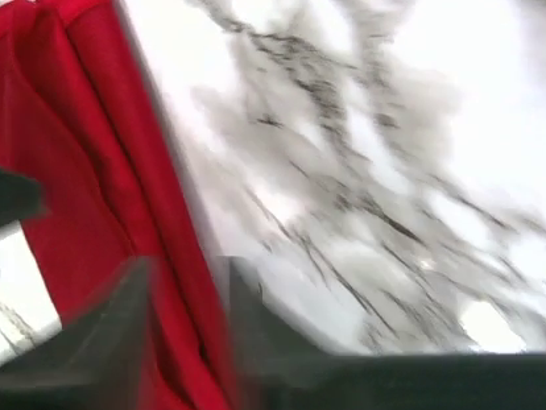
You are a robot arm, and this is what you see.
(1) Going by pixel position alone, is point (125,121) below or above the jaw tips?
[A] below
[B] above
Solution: B
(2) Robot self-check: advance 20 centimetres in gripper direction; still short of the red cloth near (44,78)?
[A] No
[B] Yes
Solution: A
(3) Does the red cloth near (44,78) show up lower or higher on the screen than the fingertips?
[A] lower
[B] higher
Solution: B
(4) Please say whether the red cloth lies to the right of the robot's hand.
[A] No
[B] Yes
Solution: A
